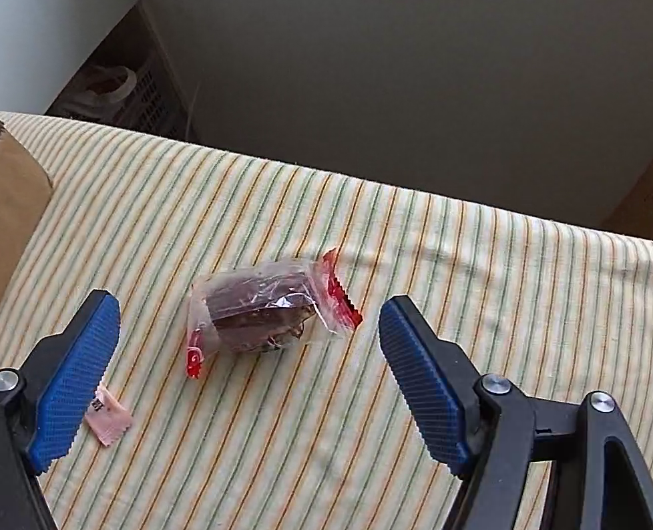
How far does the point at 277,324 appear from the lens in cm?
16.7

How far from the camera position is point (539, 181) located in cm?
69.0

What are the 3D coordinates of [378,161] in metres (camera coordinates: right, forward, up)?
(0.105, 0.779, 0.197)

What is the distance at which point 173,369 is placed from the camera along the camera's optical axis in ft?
0.610

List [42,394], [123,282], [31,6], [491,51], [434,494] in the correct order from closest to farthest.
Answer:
[42,394], [434,494], [123,282], [31,6], [491,51]

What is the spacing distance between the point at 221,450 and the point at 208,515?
1.33 inches

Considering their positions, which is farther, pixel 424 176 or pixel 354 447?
pixel 424 176

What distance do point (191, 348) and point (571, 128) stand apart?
0.652 m

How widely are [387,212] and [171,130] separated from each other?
728 millimetres

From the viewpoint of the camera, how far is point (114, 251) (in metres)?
0.210

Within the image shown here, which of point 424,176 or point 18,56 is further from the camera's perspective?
point 424,176

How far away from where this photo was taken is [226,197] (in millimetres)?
221

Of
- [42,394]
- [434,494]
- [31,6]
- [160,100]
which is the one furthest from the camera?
[160,100]

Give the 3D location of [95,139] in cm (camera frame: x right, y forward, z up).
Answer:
(-15.9, 24.2, 8.4)

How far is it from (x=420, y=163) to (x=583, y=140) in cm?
31.7

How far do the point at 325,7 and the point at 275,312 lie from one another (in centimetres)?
50.1

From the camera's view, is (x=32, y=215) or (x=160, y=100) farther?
(x=160, y=100)

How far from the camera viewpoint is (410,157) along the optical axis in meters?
0.744

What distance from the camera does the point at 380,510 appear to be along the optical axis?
0.159 metres

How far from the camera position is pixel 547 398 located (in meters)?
0.171

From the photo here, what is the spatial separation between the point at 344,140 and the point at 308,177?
561mm

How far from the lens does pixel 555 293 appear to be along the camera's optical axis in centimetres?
18.9

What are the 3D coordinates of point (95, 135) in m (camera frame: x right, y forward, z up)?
(-0.160, 0.244, 0.087)
